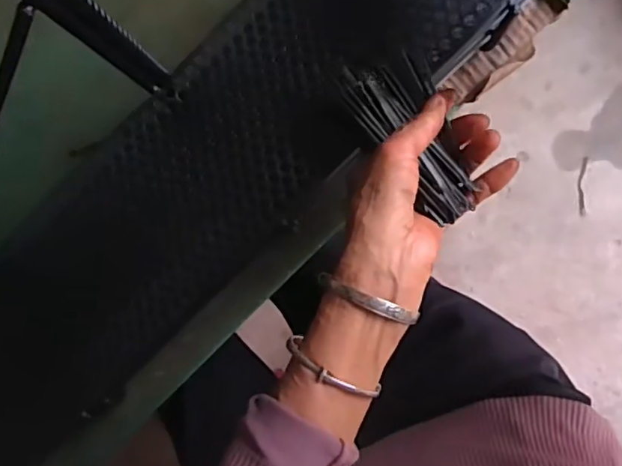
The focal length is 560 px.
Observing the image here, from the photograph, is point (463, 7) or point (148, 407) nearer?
point (463, 7)

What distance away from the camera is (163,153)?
1.383ft

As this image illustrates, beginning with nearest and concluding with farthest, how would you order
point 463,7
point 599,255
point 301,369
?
point 301,369 → point 463,7 → point 599,255

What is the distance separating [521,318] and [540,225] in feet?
0.57

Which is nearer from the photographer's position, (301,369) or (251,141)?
(301,369)

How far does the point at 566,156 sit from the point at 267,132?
805mm

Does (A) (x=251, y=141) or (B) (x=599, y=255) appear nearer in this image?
(A) (x=251, y=141)

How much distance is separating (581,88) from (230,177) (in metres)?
0.85

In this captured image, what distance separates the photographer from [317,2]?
1.339 feet

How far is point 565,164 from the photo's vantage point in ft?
3.43

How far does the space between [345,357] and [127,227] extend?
0.673ft

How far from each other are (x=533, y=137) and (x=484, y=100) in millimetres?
119

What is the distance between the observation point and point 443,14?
0.40 m

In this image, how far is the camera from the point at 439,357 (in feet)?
1.70

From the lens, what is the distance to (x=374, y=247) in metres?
0.32

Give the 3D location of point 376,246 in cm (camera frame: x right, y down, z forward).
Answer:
(3.7, 0.8, 31.9)

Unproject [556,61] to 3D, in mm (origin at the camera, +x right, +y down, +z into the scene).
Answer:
(443, -313, 1038)

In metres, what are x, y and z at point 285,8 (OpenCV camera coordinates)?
(-0.019, -0.168, 0.413)

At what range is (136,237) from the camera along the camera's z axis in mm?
421

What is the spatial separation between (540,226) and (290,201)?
772 millimetres

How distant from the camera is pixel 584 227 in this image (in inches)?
41.64

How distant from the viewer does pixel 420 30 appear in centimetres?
39.5

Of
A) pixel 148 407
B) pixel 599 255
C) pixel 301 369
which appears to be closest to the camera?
pixel 301 369
